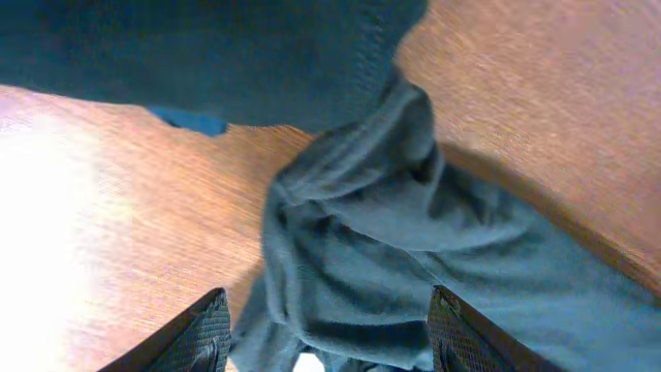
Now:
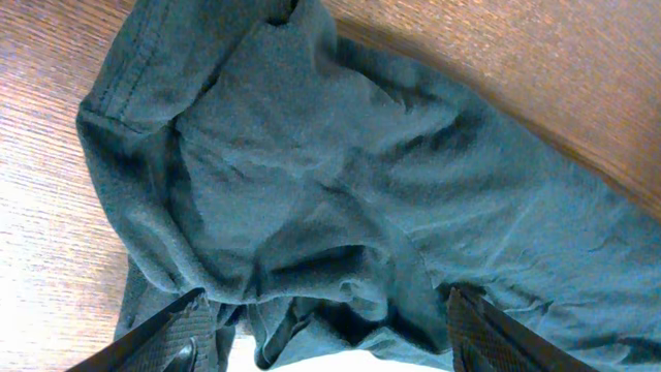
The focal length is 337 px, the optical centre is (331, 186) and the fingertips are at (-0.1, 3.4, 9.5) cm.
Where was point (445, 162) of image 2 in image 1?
[509, 266]
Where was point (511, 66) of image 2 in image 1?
[575, 185]
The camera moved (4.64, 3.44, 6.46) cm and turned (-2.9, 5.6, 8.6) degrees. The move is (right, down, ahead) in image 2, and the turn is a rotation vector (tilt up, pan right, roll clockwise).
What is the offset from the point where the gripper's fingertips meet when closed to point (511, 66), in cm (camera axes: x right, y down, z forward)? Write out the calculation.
Same point in image 1: (575, 185)
Lens distortion: small
Corrected for the turn = (575, 185) rotated by (2.9, -5.6, -8.6) degrees = (525, 137)
Shift in y = 137 - 66 = 71 px
Pixels from centre = 137 - 186 = -49 px
Depth = (focal length × move down - pixels from centre × move ahead) / shift = (337 × 3.44 - (-49) × 6.46) / 71 = (1159.28 - (-316.54)) / 71 = 1475.82 / 71 = 20.8 cm
Right of the camera = (x - centre x) × depth / focal length = (511 - 331) × 20.8 / 337 = 11.1 cm
Down from the camera = (y - centre y) × depth / focal length = (66 - 186) × 20.8 / 337 = -7.4 cm
From the fingertips = (right, down, depth) - fingertips = (11.1, -7.4, 20.8) - (-0.1, 3.4, 9.5) = (11.2, -10.8, 11.3) cm
Would closing now pinch that exact spot? no
